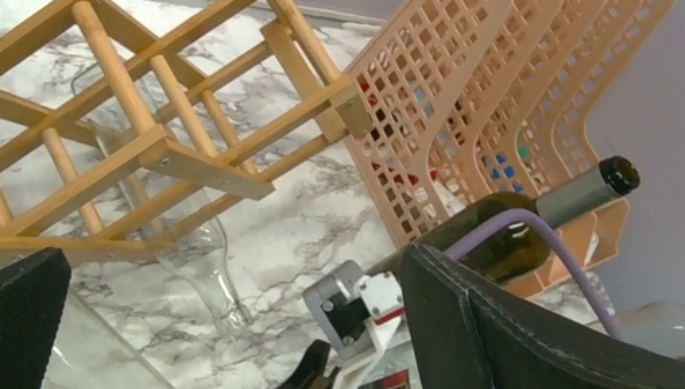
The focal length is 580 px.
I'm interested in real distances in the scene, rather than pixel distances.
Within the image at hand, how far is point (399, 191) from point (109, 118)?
329 mm

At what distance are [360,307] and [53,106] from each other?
412 mm

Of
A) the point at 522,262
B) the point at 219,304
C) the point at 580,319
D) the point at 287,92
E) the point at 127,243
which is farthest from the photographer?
the point at 580,319

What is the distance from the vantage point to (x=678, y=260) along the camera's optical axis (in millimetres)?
838

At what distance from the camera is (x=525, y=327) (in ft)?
0.313

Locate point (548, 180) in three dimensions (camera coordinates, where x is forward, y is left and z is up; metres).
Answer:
(0.814, -0.268, 0.019)

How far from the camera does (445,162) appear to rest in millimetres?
723

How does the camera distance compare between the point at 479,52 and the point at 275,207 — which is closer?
the point at 479,52

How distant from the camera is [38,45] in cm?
33.8

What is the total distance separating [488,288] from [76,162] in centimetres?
50.4

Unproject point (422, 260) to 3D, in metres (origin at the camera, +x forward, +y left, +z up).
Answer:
(0.138, -0.018, -0.015)

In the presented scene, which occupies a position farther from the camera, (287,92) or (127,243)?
(287,92)

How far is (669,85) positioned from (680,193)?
146 mm

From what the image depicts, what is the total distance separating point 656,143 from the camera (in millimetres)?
861

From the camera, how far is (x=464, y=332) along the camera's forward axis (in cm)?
11.1

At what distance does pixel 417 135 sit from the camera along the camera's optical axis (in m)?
0.644

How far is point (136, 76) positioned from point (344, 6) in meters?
0.476

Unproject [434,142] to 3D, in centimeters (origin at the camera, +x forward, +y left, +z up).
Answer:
(72.9, -10.9, 6.3)

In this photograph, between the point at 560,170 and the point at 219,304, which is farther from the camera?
the point at 560,170

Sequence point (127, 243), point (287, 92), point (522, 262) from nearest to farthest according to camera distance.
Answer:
point (127, 243), point (522, 262), point (287, 92)

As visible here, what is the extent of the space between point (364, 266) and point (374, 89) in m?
0.201

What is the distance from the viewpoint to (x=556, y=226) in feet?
1.582

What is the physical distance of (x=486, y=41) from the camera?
0.559 m
